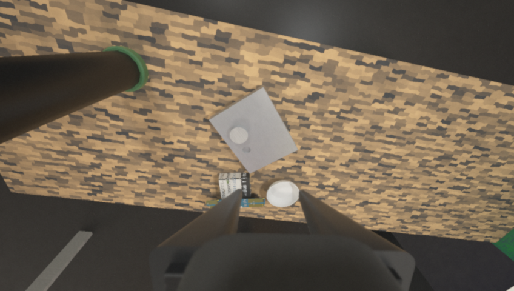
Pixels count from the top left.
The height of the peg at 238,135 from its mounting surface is 1.2 centimeters.
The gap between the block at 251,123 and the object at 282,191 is 6.8 centimeters.
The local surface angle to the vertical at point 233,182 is 90 degrees.
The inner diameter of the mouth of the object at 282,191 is 9.6 centimeters.
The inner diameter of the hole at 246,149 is 2.1 centimeters.
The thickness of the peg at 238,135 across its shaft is 4.4 centimeters.
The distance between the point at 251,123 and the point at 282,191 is 25.8 centimeters.
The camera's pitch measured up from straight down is 29 degrees.
